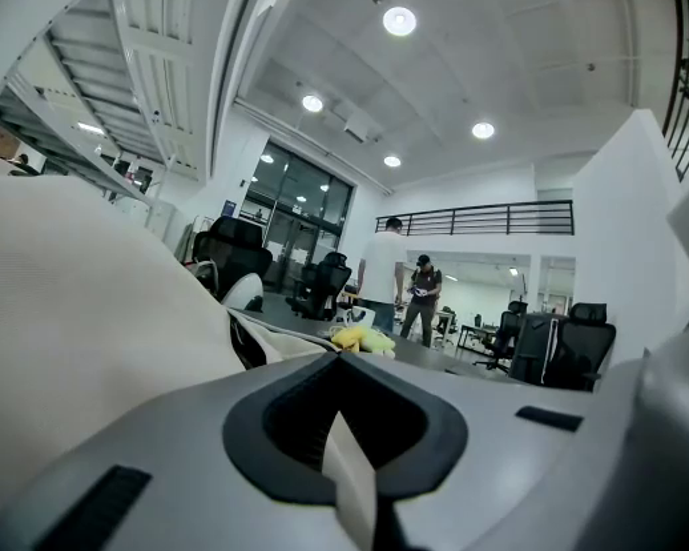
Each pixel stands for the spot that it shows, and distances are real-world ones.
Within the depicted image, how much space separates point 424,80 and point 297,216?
496.3 cm

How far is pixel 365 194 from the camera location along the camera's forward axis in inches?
267.23

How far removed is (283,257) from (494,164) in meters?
6.62

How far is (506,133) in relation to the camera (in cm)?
360.2

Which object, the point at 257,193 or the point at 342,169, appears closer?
the point at 257,193

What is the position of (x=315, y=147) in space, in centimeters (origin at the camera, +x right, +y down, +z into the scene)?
(-85.1, -389.1, 531.7)

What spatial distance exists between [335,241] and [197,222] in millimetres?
4175

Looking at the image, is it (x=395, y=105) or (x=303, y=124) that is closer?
(x=395, y=105)

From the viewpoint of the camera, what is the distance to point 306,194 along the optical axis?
19.233 feet

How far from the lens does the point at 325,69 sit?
3408 mm

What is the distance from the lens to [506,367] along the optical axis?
275.3 cm

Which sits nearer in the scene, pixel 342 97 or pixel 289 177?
pixel 342 97

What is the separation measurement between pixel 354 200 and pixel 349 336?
6.66 m

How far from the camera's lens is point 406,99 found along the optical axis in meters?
3.83

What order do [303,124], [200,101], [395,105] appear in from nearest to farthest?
1. [200,101]
2. [395,105]
3. [303,124]

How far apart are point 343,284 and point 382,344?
186.6 cm

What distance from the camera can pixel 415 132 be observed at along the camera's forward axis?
15.688ft

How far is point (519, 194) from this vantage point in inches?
147.81

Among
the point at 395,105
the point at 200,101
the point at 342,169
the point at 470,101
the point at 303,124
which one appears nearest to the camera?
the point at 200,101

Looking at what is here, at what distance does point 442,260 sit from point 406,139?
12.537 feet

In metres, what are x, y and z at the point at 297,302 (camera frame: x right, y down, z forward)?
(-0.555, 0.328, 2.330)

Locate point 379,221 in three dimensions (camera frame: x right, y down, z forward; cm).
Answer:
(131.1, -197.6, 715.0)

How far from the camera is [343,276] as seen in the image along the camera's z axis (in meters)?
2.32
